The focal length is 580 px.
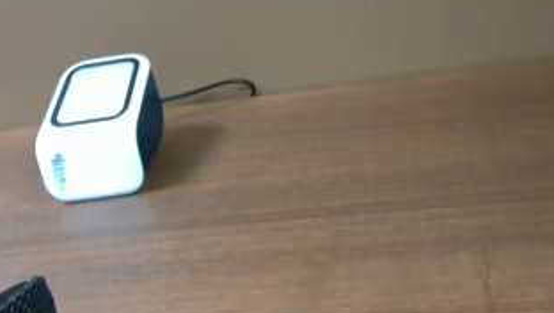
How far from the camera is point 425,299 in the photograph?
342mm

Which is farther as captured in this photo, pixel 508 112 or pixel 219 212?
pixel 508 112

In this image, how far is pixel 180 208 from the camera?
482 millimetres

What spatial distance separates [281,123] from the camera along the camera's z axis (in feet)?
1.899

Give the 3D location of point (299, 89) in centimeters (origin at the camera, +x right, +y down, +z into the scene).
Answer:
(2.6, -7.5, 64.4)

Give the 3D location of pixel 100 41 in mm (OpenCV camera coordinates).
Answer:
(-191, -126, 638)

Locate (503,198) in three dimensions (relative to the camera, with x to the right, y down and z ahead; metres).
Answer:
(0.163, 0.030, 0.405)

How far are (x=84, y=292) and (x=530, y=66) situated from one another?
0.465m

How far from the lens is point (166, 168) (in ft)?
1.794

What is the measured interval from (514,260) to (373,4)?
0.323 meters

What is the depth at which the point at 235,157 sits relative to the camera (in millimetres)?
537

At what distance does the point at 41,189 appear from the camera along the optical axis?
0.562 m

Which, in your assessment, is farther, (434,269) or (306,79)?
(306,79)

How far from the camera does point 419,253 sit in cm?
37.7

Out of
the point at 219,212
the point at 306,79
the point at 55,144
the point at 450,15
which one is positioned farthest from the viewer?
the point at 306,79

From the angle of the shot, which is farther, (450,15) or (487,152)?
(450,15)

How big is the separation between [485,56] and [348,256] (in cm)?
32.6

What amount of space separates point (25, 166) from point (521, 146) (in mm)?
478

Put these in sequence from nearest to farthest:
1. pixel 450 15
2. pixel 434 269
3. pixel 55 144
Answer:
pixel 434 269 < pixel 55 144 < pixel 450 15

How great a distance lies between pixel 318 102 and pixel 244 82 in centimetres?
9.6

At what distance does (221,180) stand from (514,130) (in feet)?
0.839

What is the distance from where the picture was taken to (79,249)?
1.518 ft

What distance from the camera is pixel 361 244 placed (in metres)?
0.397
